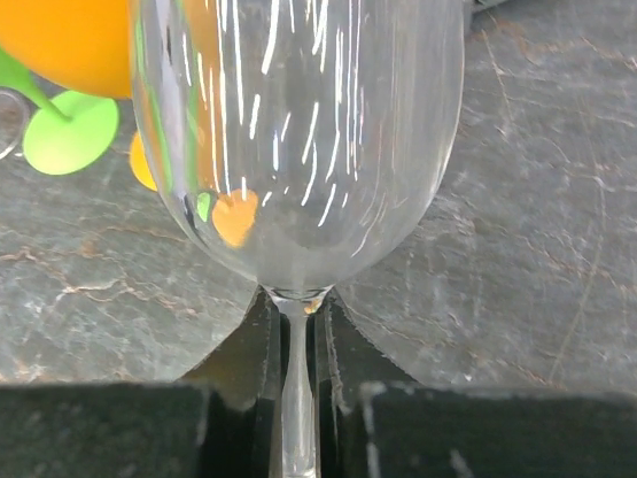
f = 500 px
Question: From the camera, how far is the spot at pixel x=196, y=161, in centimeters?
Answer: Depth: 9.8 cm.

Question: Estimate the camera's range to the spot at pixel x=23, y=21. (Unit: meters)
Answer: Roughly 0.183 m from the viewpoint.

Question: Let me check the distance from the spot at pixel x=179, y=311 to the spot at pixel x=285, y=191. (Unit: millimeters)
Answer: Straight line: 209 mm.

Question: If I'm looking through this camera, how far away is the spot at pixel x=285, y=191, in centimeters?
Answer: Somewhere near 9.6 cm.

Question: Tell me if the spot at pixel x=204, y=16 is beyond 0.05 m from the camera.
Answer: yes

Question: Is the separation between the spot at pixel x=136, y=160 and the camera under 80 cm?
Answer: yes

